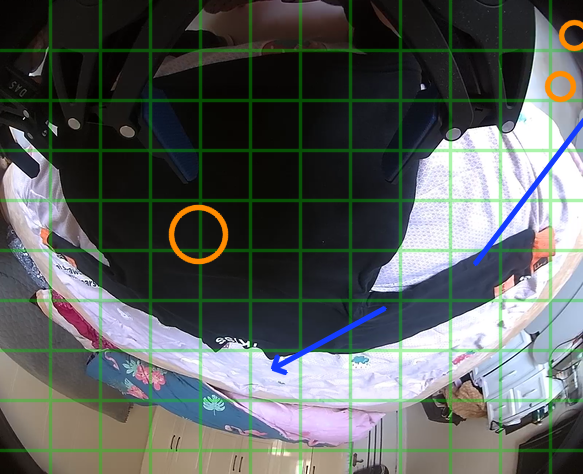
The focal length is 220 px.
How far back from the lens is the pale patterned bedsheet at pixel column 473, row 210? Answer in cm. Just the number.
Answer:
16.7
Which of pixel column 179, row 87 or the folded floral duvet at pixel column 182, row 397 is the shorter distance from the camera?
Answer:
pixel column 179, row 87
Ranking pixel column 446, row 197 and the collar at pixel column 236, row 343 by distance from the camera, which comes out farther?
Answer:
collar at pixel column 236, row 343
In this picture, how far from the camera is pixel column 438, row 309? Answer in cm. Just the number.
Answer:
25.8
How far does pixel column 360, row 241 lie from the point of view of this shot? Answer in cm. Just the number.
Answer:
19.0
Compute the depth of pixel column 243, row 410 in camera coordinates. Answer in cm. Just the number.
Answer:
89.9
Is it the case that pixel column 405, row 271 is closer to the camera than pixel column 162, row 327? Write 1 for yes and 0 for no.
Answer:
1
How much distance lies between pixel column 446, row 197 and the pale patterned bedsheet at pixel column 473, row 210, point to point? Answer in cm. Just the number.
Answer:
4.0
